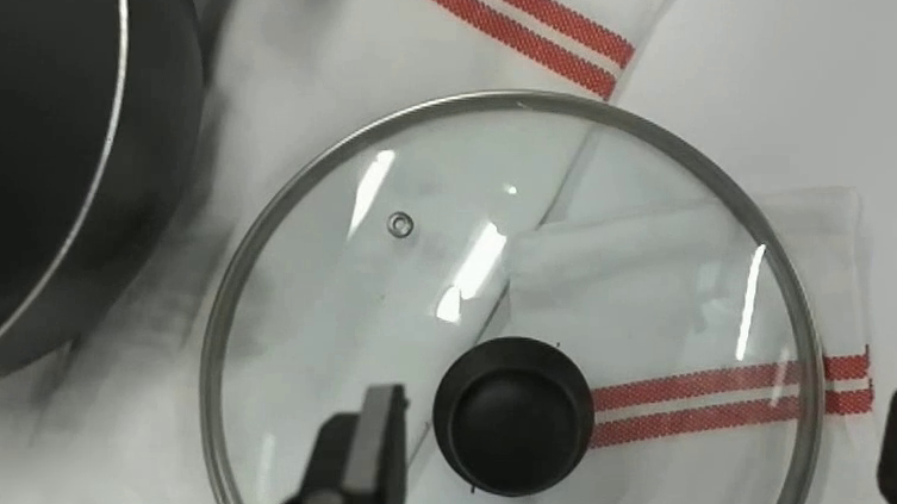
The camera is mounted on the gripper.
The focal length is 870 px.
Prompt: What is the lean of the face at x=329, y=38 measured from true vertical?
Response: 88 deg

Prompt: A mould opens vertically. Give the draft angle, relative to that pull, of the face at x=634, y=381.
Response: 88 deg

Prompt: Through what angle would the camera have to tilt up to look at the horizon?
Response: 88 deg

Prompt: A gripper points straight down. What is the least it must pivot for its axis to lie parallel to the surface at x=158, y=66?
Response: 0 deg

